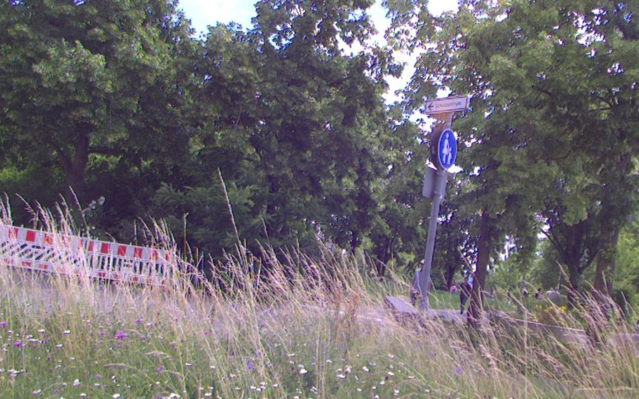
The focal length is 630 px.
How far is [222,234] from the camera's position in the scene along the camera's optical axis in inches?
675

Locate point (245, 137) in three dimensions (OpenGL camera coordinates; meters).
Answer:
(-1.96, 1.58, -17.30)

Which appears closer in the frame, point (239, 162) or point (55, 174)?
point (239, 162)

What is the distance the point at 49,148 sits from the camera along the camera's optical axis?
22.0m

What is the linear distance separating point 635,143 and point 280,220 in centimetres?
1016

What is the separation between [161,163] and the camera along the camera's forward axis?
57.6 feet

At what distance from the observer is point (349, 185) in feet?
71.6

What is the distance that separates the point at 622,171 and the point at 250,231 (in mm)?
9349

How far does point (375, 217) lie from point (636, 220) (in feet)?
29.3

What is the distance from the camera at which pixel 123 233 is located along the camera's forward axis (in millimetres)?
17115

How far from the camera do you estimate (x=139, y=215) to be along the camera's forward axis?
19395mm

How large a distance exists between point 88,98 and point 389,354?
12.3 m

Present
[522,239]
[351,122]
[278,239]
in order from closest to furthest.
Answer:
[522,239], [278,239], [351,122]

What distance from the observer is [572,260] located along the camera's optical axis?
27.9 metres

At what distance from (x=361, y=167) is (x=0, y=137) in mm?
11911

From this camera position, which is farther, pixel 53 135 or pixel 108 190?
pixel 108 190

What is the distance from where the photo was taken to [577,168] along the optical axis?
48.3ft

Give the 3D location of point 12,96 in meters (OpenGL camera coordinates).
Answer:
(-7.66, 2.45, -16.44)

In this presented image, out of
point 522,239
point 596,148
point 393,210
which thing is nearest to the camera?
point 596,148

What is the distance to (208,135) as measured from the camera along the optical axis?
22.3 m

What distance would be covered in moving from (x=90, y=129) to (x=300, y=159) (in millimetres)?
5873

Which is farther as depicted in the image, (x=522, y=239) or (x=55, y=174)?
(x=55, y=174)

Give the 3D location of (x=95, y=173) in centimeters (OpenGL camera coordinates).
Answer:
(-679, 74, -1968)
